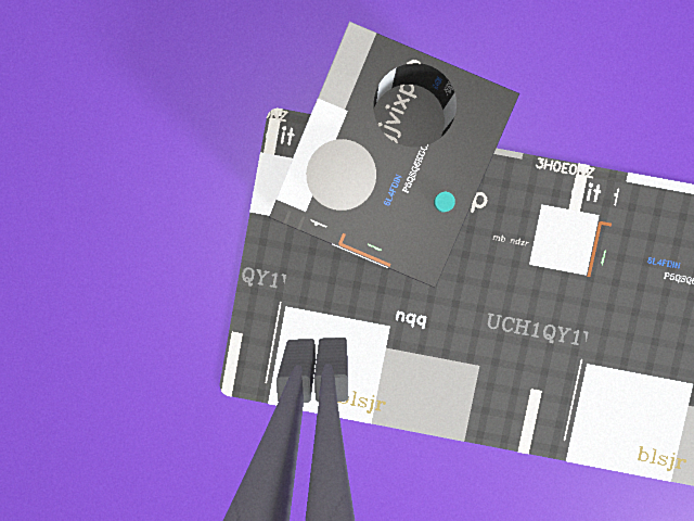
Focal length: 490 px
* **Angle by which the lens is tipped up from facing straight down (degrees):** 3
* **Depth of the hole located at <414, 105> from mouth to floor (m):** 0.038
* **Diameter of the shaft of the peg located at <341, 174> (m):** 0.039
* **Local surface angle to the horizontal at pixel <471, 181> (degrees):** 0
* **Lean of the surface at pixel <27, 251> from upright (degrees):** 90
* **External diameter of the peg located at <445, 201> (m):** 0.011
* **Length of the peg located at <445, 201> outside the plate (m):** 0.006
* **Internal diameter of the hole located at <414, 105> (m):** 0.046
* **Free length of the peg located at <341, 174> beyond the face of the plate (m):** 0.006
